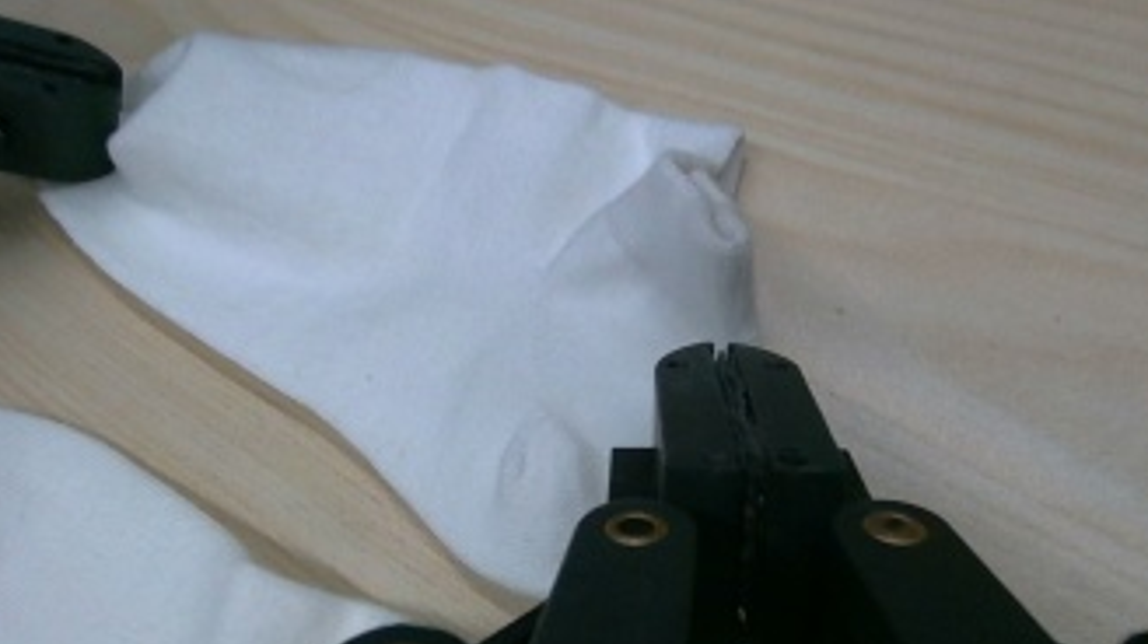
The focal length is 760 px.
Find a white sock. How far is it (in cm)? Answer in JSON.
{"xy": [439, 236], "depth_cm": 13.6}
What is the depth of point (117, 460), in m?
0.139
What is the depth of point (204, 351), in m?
0.151
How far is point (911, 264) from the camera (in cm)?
13.4
